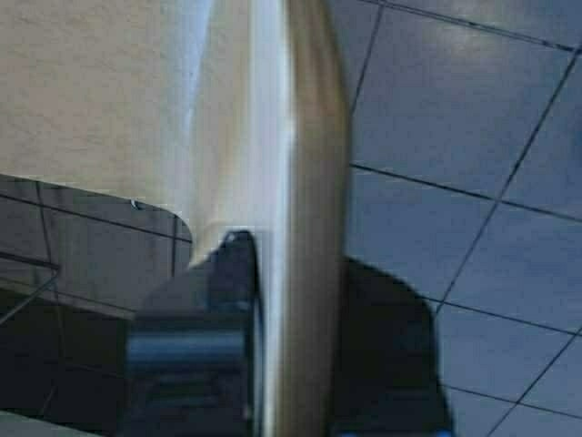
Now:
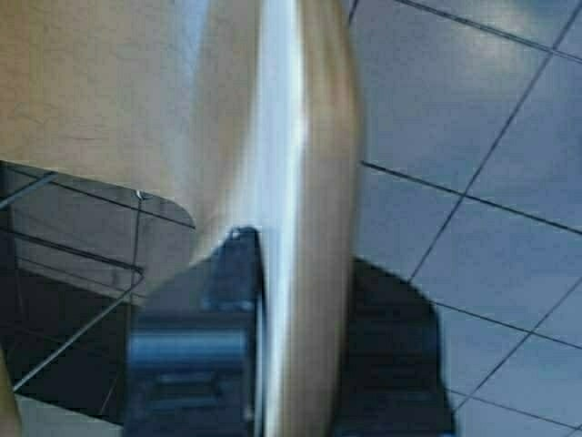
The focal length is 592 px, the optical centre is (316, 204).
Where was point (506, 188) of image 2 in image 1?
[405, 150]
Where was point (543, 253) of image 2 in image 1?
[459, 217]
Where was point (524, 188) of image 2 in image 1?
[422, 148]
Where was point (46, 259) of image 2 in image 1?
out of view
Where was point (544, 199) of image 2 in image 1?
[445, 158]
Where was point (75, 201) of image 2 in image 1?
out of view
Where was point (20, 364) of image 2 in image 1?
out of view
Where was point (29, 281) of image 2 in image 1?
out of view
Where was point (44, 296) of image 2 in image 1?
out of view
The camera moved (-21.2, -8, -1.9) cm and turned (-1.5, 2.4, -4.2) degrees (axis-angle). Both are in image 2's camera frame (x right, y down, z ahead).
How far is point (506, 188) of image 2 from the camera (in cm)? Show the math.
Same point in image 1: (405, 150)
Lens distortion: small
Without the rotation = (405, 150) rotated by (1.5, -2.4, 4.2) degrees = (384, 140)
Disparity in x = 384 - 506 = -122 px
Pixels from centre = 384 - 316 = 68 px
Depth = (focal length * move right - pixels from centre * move ahead) / disparity = (592 * (-21.2) - 68 * (-1.9)) / (-122) = (-12550.4 - (-129.2)) / (-122) = -12421.2 / (-122) = 101.8 cm
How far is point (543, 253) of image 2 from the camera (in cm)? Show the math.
Same point in image 1: (459, 217)
Lens distortion: small
Without the rotation = (459, 217) rotated by (1.5, -2.4, 4.2) degrees = (432, 211)
Disparity in x = 432 - 543 = -111 px
Pixels from centre = 432 - 316 = 116 px
Depth = (focal length * move right - pixels from centre * move ahead) / disparity = (592 * (-21.2) - 116 * (-1.9)) / (-111) = (-12550.4 - (-220.4)) / (-111) = -12330 / (-111) = 111.1 cm
